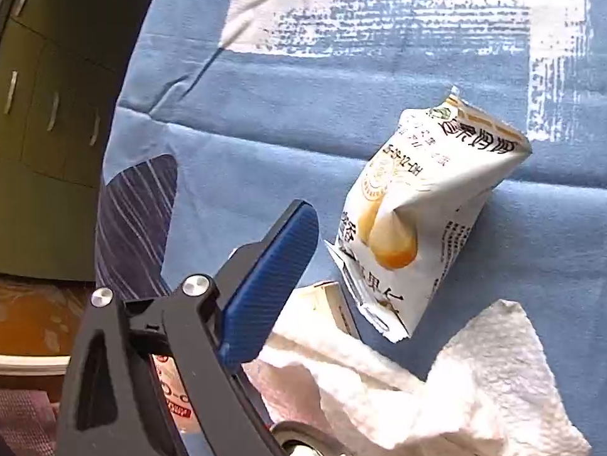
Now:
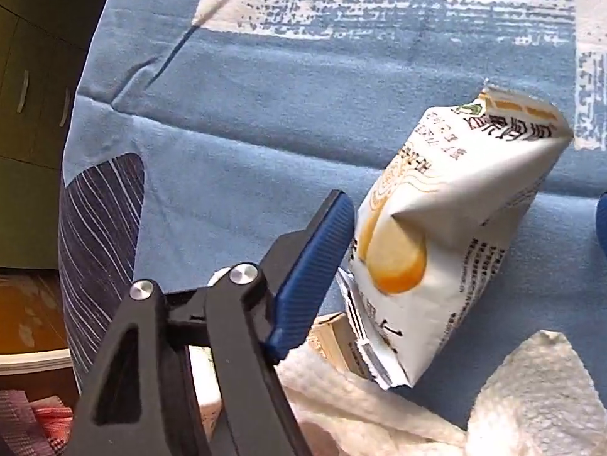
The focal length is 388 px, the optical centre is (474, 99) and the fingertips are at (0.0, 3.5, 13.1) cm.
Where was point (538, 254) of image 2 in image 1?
[496, 230]
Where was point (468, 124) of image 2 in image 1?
[442, 129]
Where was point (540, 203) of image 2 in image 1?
[498, 187]
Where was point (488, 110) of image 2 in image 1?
[459, 118]
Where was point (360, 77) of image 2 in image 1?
[353, 86]
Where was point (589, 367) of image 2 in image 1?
[541, 334]
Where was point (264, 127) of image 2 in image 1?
[278, 129]
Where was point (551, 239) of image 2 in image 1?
[506, 217]
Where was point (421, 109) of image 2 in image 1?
[400, 110]
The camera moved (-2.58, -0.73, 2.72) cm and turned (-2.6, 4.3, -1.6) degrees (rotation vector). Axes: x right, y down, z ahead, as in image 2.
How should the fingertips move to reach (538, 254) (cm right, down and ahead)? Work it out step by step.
Match in image 1: (496, 230)
Lens distortion: small
Corrected for the turn = (496, 230) rotated by (2.6, -4.3, 1.6) degrees = (463, 211)
Parallax in x = 463 - 538 = -75 px
Pixels from centre = 463 - 474 = -11 px
Depth = (focal length * move right - pixels from centre * move ahead) / parallax = (388 * (-2.58) - (-11) * 2.72) / (-75) = (-1001.04 - (-29.92)) / (-75) = -971.12 / (-75) = 12.9 cm
Right of the camera ≈ 2.3 cm
Down from the camera ≈ 5.5 cm
Offset = (right, down, depth) - fingertips = (2.3, 5.5, 12.9) - (0.0, 3.5, 13.1) = (2.3, 2.0, -0.2) cm
Between the fingers? no
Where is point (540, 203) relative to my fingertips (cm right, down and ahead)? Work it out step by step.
Match in image 1: (498, 187)
Lens distortion: small
Corrected for the turn = (498, 187) rotated by (2.6, -4.3, 1.6) degrees = (467, 169)
Parallax in x = 467 - 540 = -73 px
Pixels from centre = 467 - 474 = -7 px
Depth = (focal length * move right - pixels from centre * move ahead) / parallax = (388 * (-2.58) - (-7) * 2.72) / (-73) = (-1001.04 - (-19.04)) / (-73) = -982 / (-73) = 13.5 cm
Right of the camera ≈ 2.4 cm
Down from the camera ≈ 3.7 cm
Offset = (right, down, depth) - fingertips = (2.4, 3.7, 13.5) - (0.0, 3.5, 13.1) = (2.4, 0.2, 0.4) cm
Between the fingers? maybe
